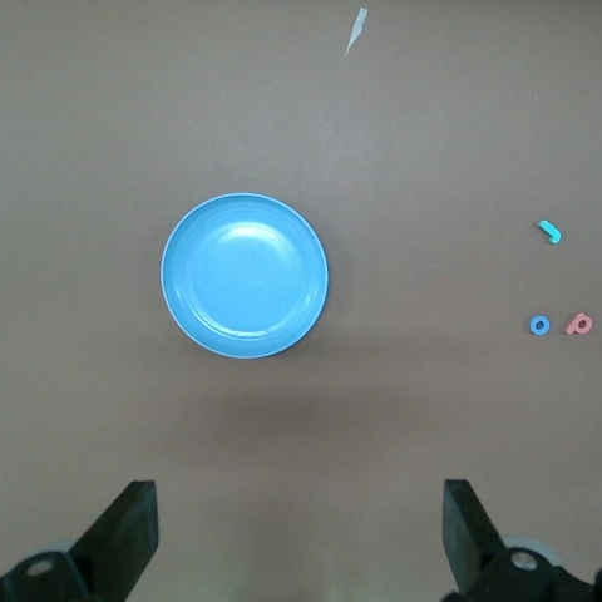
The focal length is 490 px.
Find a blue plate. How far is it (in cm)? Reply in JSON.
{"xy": [243, 260], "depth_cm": 59.3}
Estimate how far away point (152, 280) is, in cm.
60.0
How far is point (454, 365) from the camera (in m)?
0.628
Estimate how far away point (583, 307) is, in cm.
62.0
